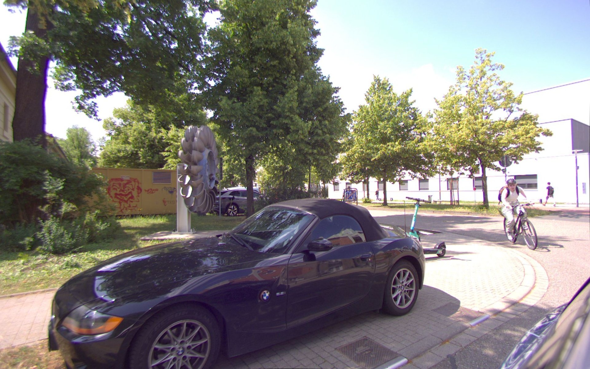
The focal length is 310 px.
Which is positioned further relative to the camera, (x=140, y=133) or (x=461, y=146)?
(x=140, y=133)

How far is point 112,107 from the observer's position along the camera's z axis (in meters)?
28.5

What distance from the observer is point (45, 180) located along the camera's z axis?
7.22 meters

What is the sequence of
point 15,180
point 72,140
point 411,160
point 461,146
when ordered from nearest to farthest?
point 15,180 < point 461,146 < point 411,160 < point 72,140

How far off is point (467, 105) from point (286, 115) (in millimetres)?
11251

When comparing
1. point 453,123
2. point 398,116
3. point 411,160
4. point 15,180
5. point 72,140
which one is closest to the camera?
point 15,180

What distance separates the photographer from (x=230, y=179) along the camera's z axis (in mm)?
45017

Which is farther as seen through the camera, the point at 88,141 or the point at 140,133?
the point at 88,141

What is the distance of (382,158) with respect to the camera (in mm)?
23210

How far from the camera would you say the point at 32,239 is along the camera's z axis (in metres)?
6.16

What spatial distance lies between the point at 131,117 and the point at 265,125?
23144 millimetres

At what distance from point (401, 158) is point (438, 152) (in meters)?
2.60

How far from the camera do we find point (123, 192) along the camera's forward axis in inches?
647

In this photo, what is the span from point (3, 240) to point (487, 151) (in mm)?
21883

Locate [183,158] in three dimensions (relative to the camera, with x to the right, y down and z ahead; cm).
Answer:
(-277, -56, 784)

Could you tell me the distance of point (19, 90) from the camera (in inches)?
432

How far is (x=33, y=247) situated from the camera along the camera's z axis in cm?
691

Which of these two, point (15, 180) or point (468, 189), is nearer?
point (15, 180)

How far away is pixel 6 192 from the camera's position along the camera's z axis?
690cm

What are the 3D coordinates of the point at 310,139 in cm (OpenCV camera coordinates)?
(70, -140, 1072)

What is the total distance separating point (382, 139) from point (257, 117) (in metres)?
15.7

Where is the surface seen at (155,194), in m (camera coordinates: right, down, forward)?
(-7.71, 0.72, 17.38)

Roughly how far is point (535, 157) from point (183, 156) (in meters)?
36.2
